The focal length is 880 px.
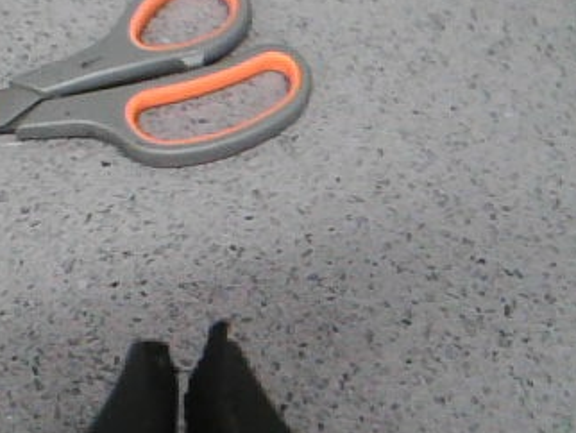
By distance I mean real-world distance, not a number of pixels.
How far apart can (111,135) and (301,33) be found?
8.5cm

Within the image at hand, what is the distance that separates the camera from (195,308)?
0.289 metres

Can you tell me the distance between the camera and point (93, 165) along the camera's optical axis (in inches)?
11.94

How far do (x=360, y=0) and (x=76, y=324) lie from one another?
163 mm

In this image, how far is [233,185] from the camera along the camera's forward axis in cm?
30.7

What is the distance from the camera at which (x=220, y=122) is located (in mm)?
316

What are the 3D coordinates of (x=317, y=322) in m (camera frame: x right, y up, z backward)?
(0.009, -0.034, -0.293)

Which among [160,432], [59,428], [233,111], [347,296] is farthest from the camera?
[233,111]

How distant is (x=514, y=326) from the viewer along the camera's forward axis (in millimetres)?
301

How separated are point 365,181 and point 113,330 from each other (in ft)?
0.331

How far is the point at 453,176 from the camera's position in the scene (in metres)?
0.318

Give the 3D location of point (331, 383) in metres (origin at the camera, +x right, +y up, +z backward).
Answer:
(0.013, -0.052, -0.287)

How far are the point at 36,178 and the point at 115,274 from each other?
0.045 meters

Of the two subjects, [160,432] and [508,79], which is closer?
[160,432]

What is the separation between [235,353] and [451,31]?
0.256 metres

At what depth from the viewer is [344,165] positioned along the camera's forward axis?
314 mm

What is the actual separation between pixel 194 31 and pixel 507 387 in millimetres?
164

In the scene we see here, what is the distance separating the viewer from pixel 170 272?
293 millimetres

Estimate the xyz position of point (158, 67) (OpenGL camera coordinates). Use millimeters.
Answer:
(-46, 53, -309)

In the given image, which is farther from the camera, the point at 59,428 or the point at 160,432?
the point at 59,428

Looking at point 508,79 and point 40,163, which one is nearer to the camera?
point 40,163

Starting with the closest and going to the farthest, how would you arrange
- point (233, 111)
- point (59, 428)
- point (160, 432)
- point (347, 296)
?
1. point (160, 432)
2. point (59, 428)
3. point (347, 296)
4. point (233, 111)

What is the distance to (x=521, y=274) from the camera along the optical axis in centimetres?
30.7
